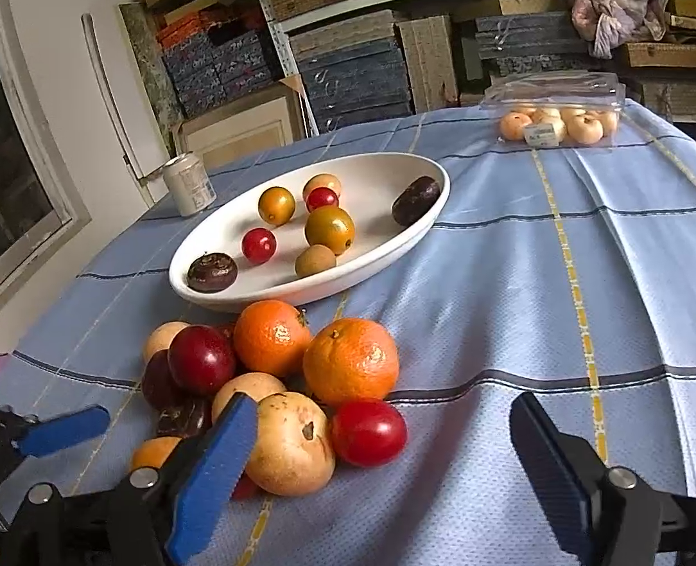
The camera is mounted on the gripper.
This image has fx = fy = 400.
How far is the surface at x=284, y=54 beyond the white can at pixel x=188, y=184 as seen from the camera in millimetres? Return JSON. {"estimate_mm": 766}
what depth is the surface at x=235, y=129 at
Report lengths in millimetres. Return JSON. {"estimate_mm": 1432}
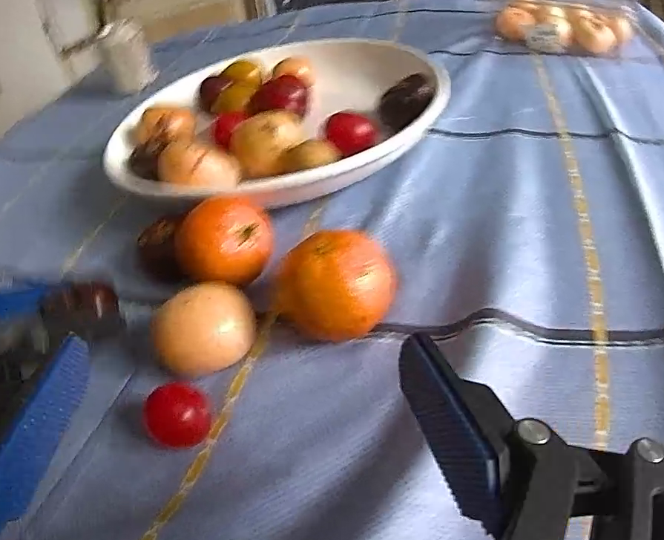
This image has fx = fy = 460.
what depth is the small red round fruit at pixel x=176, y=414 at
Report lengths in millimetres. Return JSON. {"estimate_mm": 159}
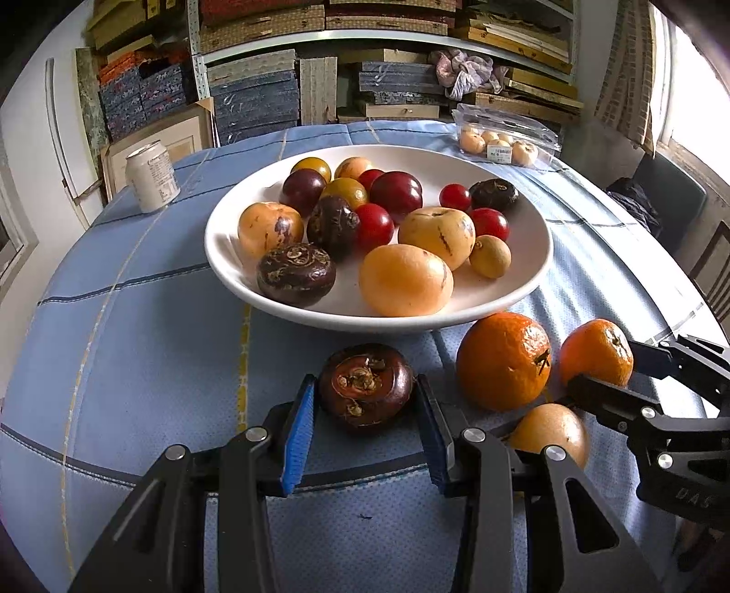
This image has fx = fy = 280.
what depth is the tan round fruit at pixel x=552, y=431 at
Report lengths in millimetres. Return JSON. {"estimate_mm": 87}
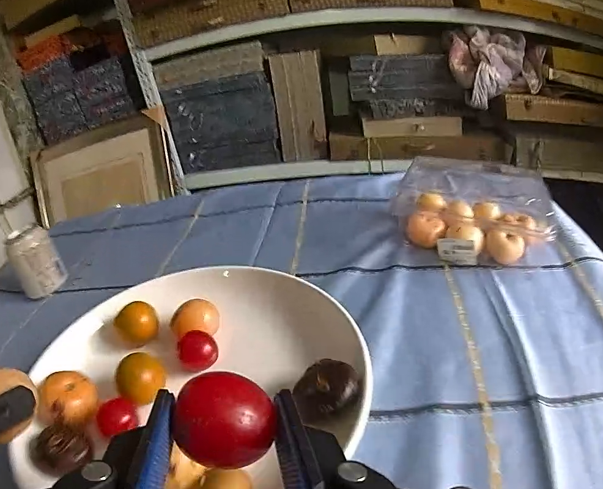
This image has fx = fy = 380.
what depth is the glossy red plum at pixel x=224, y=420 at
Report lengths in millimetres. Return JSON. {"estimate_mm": 94}
